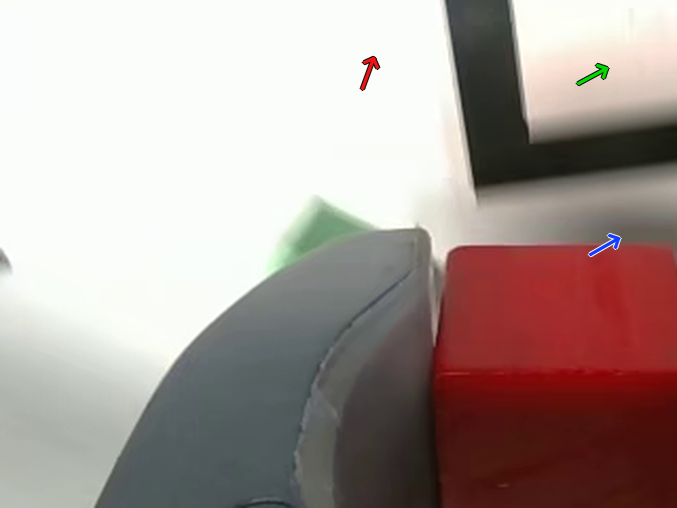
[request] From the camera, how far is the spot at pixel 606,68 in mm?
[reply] around 226 millimetres
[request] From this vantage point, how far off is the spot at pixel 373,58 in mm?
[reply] around 239 millimetres
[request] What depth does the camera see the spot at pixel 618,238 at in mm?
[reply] around 243 millimetres
